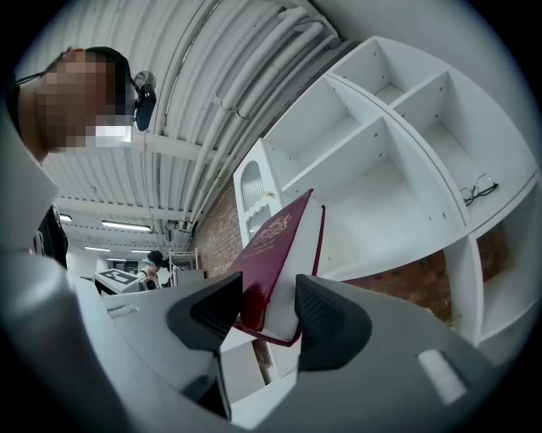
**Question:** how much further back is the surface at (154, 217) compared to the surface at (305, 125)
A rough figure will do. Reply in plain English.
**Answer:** Something like 1.9 metres.

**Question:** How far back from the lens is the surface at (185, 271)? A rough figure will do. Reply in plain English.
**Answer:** 1.9 metres or so.

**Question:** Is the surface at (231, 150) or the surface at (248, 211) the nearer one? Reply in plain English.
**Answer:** The surface at (248, 211), I think.

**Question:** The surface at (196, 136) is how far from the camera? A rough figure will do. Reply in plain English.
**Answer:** Its depth is about 1.3 metres.

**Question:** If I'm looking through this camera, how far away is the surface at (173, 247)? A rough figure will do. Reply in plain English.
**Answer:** Roughly 4.0 metres.

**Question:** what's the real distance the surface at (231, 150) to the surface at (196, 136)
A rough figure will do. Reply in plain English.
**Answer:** It's about 0.5 metres.

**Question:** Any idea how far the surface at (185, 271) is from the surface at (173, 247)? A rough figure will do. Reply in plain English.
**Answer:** Just about 2.9 metres.

